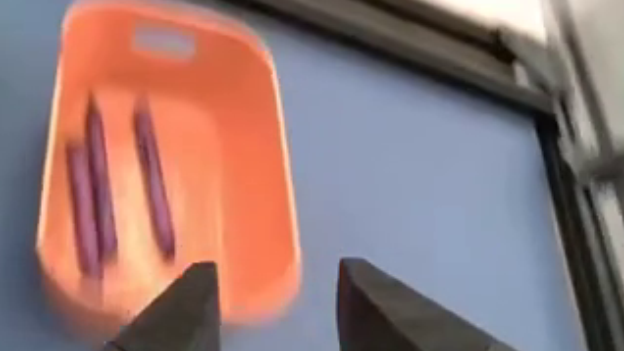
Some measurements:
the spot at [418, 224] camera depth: 39.0 cm
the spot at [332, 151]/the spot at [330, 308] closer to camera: the spot at [330, 308]
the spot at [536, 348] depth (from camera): 37.5 cm
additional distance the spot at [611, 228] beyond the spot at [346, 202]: 7.2 cm
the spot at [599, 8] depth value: 270.1 cm
